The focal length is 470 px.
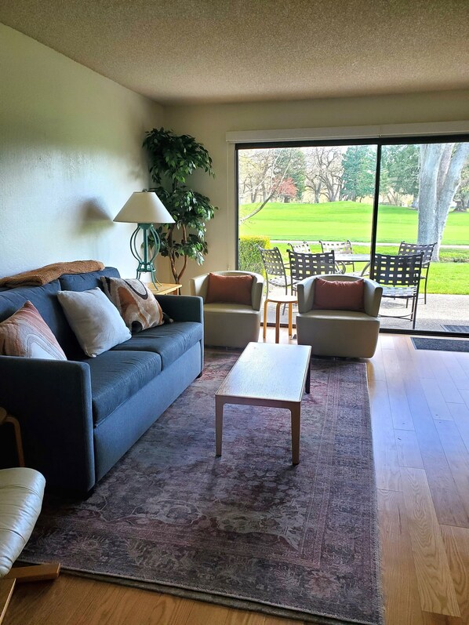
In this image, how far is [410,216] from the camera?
5098 mm

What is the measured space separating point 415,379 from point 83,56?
3567 mm

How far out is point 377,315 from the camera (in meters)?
4.19

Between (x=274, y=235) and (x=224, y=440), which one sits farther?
(x=274, y=235)

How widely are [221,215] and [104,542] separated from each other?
407 cm

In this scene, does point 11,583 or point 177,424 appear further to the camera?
point 177,424

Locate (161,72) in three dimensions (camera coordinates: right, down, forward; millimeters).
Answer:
(-607, -2008, 3914)

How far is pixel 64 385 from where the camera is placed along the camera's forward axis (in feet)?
6.64

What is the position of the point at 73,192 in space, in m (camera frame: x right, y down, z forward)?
(-1.27, -0.95, 3.69)

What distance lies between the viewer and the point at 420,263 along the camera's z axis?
15.7ft

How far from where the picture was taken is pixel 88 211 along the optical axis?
3.91 meters

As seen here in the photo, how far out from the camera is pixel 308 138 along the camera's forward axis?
196 inches

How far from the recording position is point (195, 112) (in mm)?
5234

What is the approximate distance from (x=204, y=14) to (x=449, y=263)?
374 cm

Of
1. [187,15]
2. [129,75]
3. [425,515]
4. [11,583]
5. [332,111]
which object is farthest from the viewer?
[332,111]

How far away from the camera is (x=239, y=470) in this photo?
2441 mm

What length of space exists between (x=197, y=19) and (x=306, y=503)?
2756 millimetres

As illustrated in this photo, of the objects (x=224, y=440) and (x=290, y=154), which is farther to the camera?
(x=290, y=154)

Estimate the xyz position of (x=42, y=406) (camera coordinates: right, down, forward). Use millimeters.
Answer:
(-848, 416, 2068)

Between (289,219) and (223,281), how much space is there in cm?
128

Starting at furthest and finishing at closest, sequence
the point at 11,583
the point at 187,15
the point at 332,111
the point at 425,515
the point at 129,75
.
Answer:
1. the point at 332,111
2. the point at 129,75
3. the point at 187,15
4. the point at 425,515
5. the point at 11,583

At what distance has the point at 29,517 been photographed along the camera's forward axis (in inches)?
57.2

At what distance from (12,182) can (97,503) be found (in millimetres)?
2107
